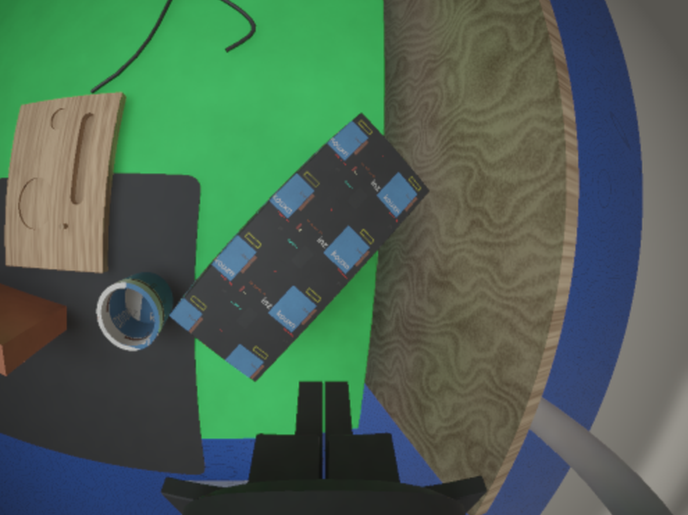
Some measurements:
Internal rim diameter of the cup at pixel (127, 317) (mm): 51
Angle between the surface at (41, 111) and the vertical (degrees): 90
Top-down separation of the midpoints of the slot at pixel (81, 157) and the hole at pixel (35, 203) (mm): 74
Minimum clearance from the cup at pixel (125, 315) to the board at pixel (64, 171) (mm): 24
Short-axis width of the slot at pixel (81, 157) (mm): 17
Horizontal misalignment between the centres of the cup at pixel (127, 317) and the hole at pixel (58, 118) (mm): 220
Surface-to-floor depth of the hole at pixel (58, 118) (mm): 4
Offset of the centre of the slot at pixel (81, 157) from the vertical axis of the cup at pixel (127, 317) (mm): 161
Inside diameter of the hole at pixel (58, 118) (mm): 24
